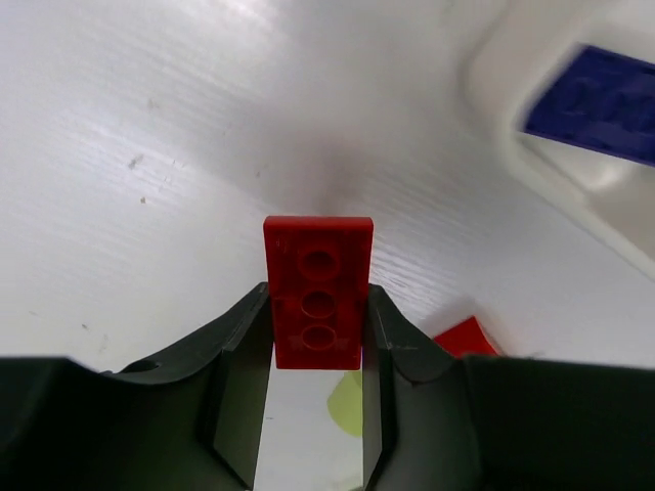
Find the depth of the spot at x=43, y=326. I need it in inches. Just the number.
8.2
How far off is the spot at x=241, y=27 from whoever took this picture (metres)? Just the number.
0.142
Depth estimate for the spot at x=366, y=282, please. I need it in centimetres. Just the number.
13.1
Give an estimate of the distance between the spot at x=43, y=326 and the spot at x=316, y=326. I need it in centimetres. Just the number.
16.2
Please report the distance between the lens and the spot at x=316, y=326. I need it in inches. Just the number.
5.4
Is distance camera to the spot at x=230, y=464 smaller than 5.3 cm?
No
